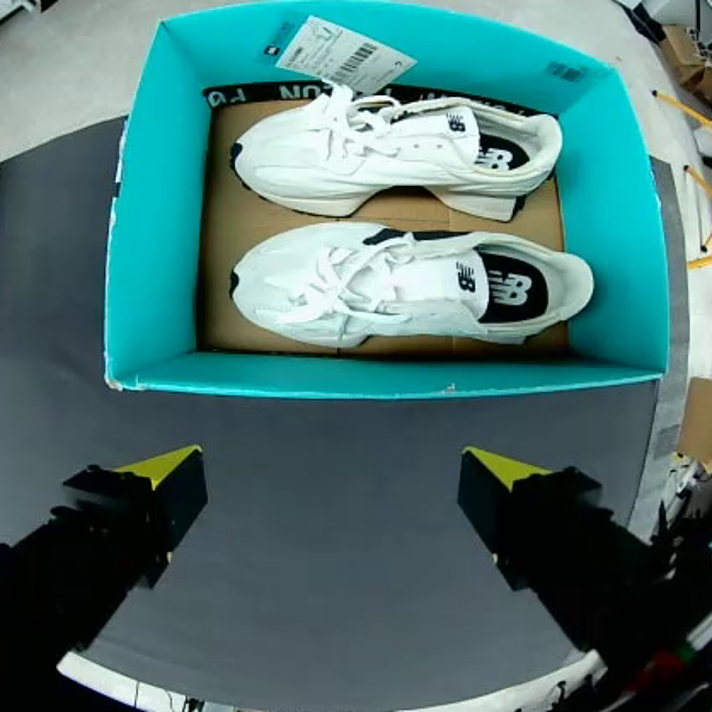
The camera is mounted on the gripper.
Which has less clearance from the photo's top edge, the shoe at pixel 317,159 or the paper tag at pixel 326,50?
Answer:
The paper tag
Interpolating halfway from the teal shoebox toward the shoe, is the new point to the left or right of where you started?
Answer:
Left
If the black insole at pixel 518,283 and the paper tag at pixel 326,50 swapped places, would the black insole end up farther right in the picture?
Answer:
No
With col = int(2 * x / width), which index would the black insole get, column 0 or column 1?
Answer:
Column 1
